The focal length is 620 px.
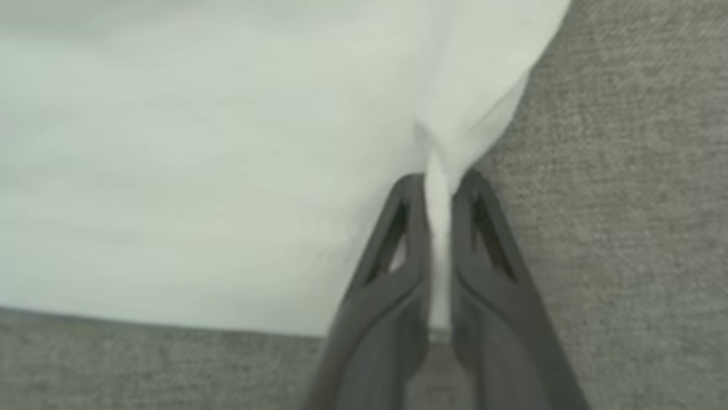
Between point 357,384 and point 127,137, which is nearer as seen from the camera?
point 357,384

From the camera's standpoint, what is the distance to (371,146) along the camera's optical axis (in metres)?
0.098

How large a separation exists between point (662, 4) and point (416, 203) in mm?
52

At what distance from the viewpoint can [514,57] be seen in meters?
0.094

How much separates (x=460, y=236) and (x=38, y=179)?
0.232ft

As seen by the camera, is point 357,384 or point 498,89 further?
point 498,89

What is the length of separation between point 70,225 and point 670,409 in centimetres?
9.9

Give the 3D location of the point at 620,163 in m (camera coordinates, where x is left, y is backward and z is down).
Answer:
(-0.040, -0.095, -0.006)

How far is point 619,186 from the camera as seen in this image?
3.72 inches

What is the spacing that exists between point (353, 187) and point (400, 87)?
0.018 m

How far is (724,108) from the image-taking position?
3.63 inches

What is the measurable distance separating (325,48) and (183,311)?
4.8 cm

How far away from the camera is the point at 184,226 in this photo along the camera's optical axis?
0.104m

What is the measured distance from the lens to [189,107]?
0.103 m

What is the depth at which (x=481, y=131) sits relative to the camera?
9.4cm

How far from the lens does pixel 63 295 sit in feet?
0.354

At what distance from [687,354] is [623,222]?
0.071ft

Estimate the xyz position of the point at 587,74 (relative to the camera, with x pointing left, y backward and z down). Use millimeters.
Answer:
(-36, -96, -21)

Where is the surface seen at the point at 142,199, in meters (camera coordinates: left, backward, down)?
(0.036, -0.104, -0.001)

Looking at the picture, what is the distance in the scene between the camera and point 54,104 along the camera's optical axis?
105mm
